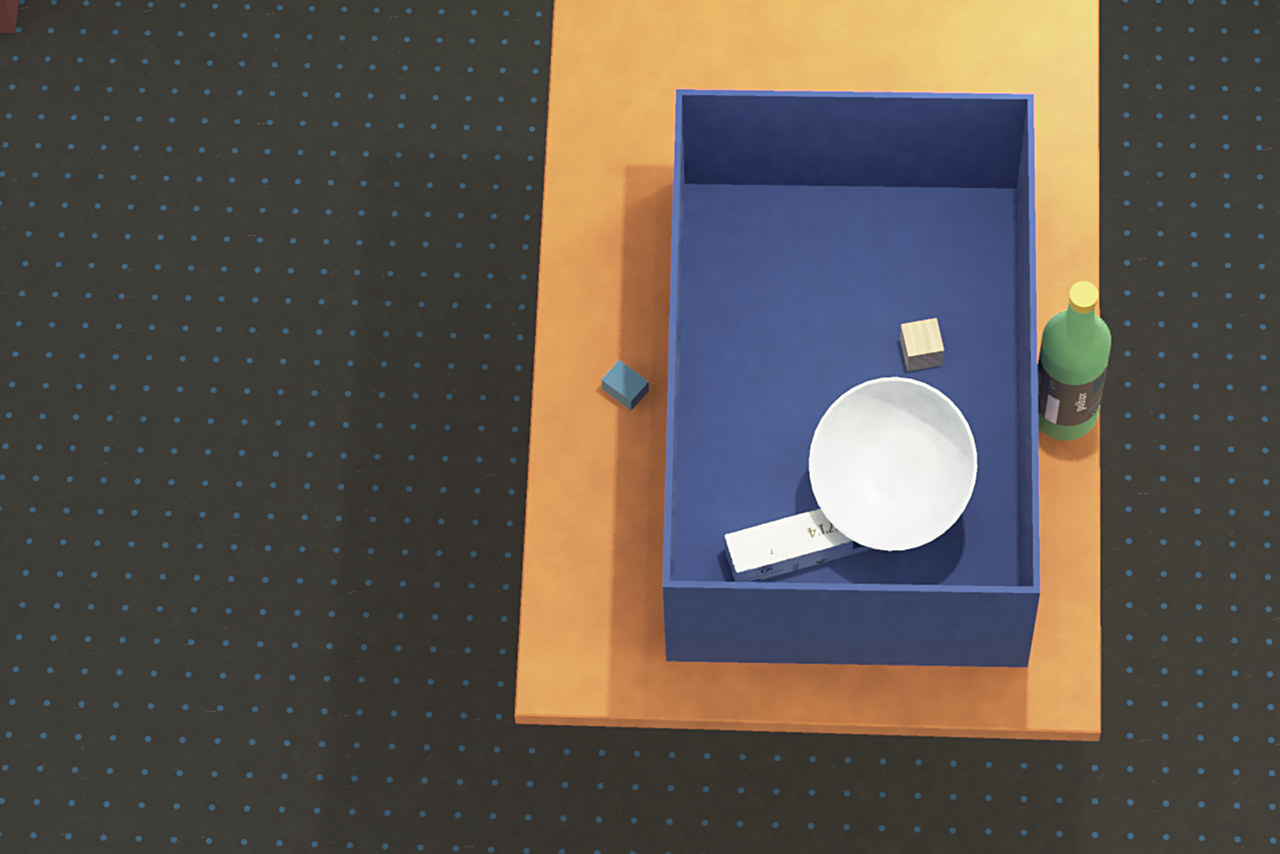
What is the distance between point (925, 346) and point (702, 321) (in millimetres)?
261

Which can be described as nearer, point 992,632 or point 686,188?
point 992,632

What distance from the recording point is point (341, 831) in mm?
5683

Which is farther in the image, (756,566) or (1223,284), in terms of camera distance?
(1223,284)

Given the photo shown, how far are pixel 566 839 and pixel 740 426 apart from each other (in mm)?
949

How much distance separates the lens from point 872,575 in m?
4.842

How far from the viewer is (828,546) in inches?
189.51

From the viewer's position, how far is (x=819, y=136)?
4.931 meters

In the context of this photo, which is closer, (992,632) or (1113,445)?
(992,632)

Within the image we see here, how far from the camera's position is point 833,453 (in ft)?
15.830

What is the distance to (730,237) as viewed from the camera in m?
5.018

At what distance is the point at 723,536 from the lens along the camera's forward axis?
15.962ft

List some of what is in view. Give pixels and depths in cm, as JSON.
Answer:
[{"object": "bottle", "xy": [1072, 366], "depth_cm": 473.4}, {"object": "block", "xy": [921, 344], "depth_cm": 491.2}]

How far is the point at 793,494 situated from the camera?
4884 millimetres

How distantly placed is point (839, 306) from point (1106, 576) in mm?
977

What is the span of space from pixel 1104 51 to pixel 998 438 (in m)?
1.364

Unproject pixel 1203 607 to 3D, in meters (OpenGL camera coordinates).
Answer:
(0.751, -0.240, -5.785)

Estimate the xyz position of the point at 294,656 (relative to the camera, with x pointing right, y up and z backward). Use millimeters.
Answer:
(-460, -306, -5785)
